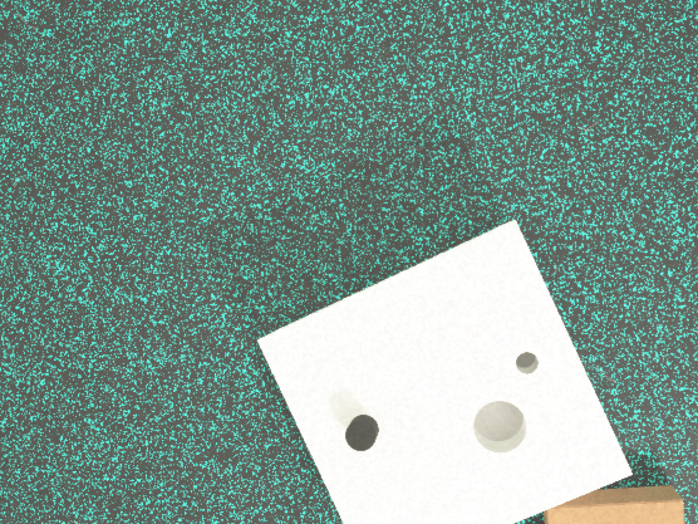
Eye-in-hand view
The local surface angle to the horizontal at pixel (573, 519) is 0 degrees.
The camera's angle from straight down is 10 degrees.
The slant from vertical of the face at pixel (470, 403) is 90 degrees.
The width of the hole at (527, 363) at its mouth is 1.0 cm.
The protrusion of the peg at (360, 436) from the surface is 1.1 cm.
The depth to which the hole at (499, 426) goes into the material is 1.9 cm.
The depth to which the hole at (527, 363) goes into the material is 1.6 cm.
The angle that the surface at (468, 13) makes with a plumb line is 90 degrees.
